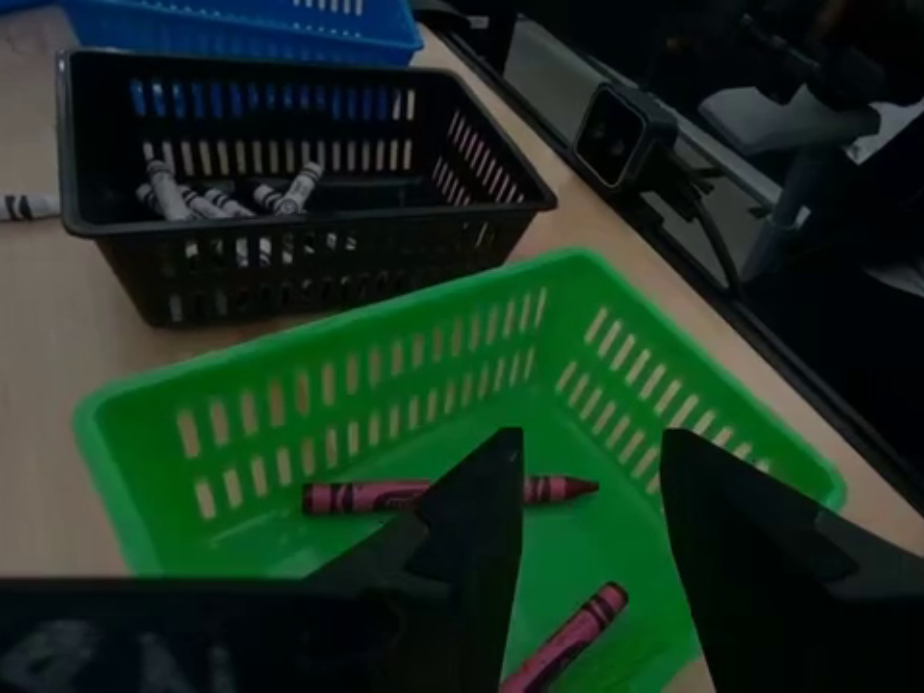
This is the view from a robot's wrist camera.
(1) Compared with the green basket seen at (364, 395), is the black basket seen at (428, 164) farther from the camera or closer to it?
Solution: farther
(2) In the picture, would the dark red crayon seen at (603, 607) be moved right or left to get to the green basket seen at (364, 395)?
Solution: left
(3) is the black basket seen at (428, 164) closer to the camera than the dark red crayon or farther? one word please
Solution: farther
(4) To get the black basket seen at (428, 164) over to the dark red crayon, would it have to go right or left in the image?
Solution: right
(5) Assess: is the black basket seen at (428, 164) too wide for a finger spread of 8 cm?
Solution: yes
